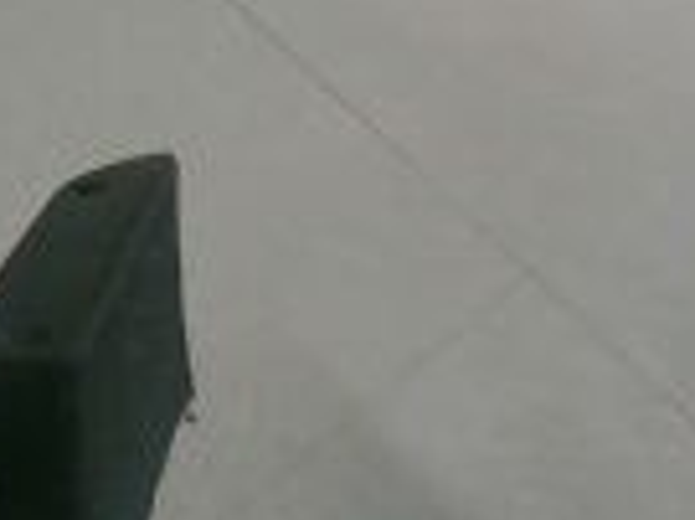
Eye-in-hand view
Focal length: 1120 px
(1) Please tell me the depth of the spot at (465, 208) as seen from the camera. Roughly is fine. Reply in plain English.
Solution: The spot at (465, 208) sits about 0.18 metres away.
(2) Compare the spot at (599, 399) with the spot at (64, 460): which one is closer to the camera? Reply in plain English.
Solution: the spot at (64, 460)
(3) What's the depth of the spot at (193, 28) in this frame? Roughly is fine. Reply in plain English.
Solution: 0.20 metres or so.
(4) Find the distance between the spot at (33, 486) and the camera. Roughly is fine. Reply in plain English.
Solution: 0.07 metres or so.
